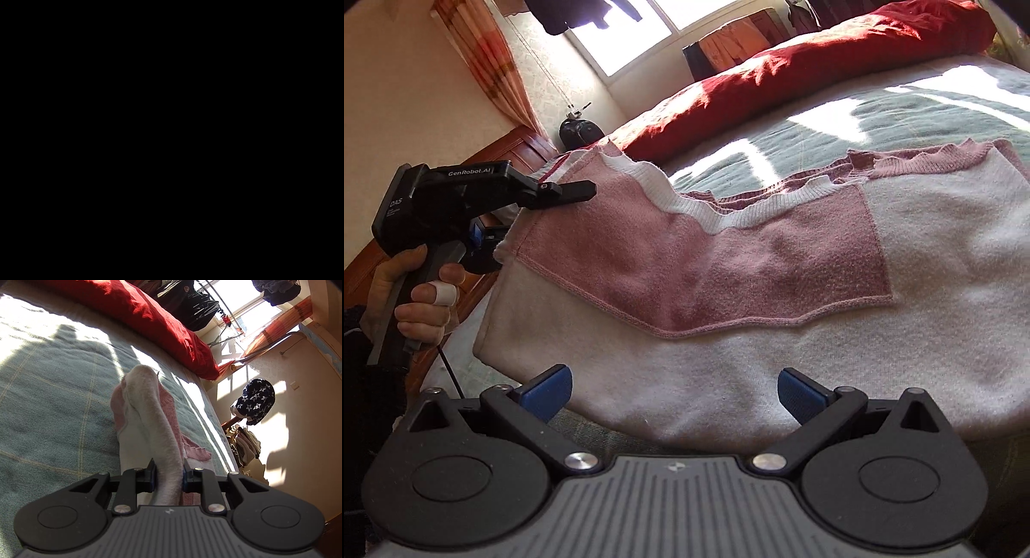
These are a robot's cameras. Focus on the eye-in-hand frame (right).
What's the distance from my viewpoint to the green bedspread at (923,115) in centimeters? 27.4 cm
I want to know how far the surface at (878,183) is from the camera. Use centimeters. 20.5 cm
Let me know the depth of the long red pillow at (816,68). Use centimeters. 56.0 cm
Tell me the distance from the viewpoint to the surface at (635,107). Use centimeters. 242.0 cm
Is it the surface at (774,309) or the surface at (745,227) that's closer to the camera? The surface at (774,309)
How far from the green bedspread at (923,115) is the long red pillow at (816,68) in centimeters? 41.2 cm
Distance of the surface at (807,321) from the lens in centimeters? 17.7 cm
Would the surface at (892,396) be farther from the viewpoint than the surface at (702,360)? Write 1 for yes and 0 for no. 0
